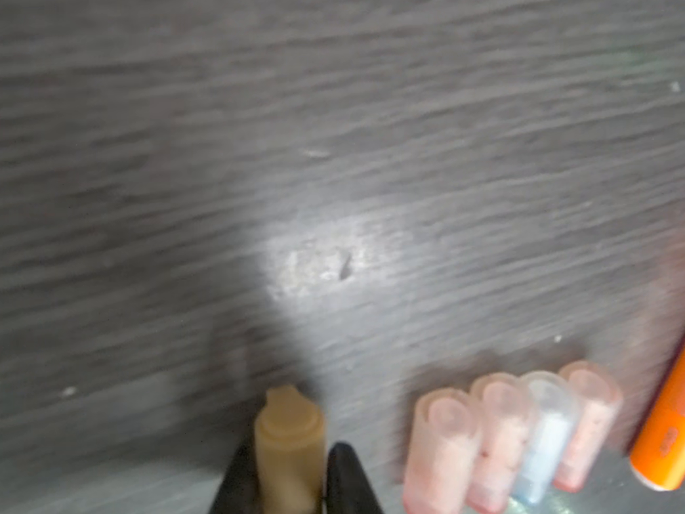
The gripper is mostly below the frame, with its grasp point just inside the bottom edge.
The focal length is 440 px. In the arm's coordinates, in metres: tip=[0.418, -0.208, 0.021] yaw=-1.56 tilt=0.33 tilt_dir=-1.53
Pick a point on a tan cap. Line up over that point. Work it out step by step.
Tan cap: at (290, 493)
Spot straight below the gripper: (287, 476)
Gap right in the picture ≈ -0.003 m
Gap up in the picture ≈ 0.008 m (measured in the arm's xy plane; from this camera angle, the point appears below the landing spot)
Picture right, in the arm's axes = (cos(yaw), sin(yaw)) = (cos(-1.56), sin(-1.56)) = (0.011, -1.000)
Picture up, in the arm's axes = (-sin(yaw), cos(yaw)) = (1.000, 0.011)
Move = gap right · picture right + gap up · picture up = -0.003 · (0.011, -1.000) + 0.008 · (1.000, 0.011) = (0.008, 0.003) m
New position = tip + move = (0.418, -0.208) + (0.008, 0.003) = (0.426, -0.205) m
Length of the move = √(0.008² + 0.003²) = 0.009 m
Already lined up (within 0.02 m)? 0.009 < 0.02, so yes
